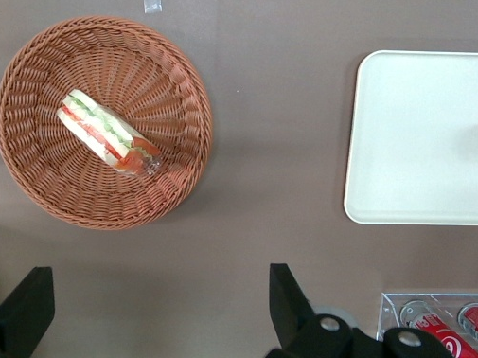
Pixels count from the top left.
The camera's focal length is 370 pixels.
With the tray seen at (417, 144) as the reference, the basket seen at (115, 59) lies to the left in the picture.
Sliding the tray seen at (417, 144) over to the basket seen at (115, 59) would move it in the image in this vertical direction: up.
